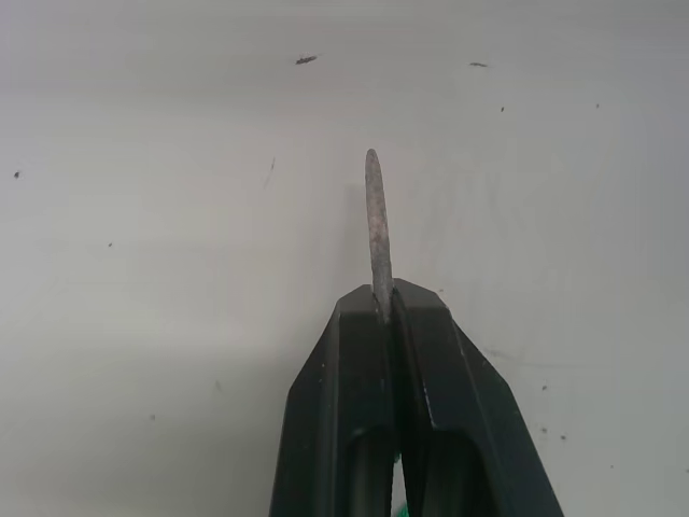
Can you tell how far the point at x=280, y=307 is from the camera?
0.113 metres from the camera.
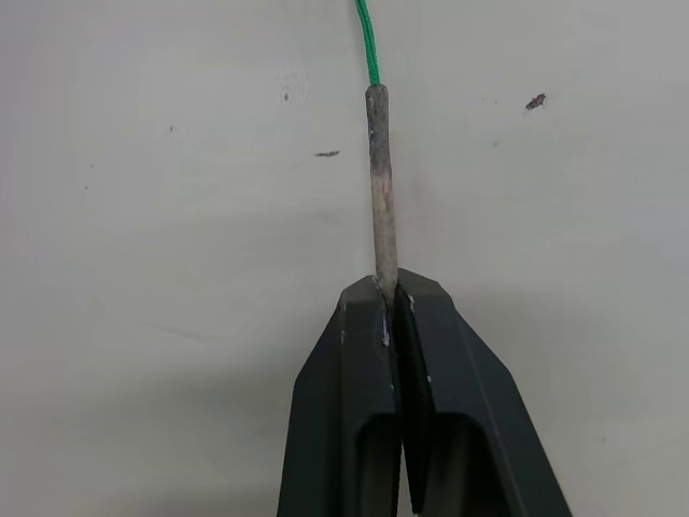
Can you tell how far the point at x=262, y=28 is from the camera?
0.119 metres from the camera.
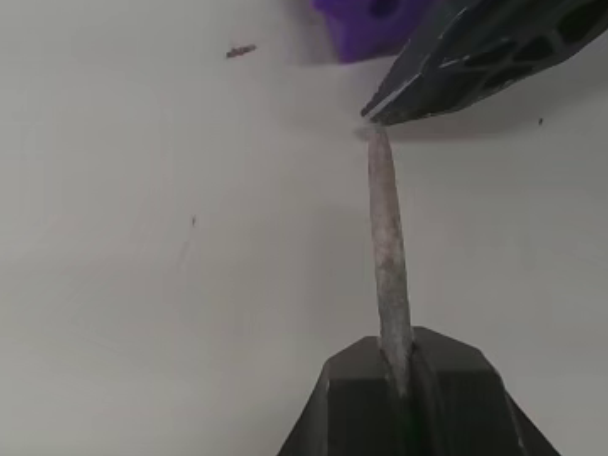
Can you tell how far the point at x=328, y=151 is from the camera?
0.147 metres from the camera.
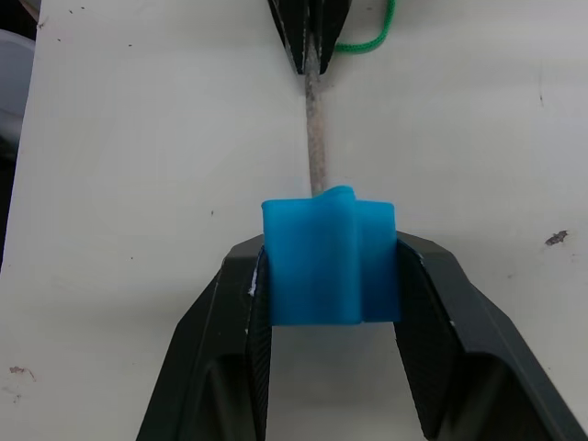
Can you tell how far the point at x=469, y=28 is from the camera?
0.120 metres from the camera.
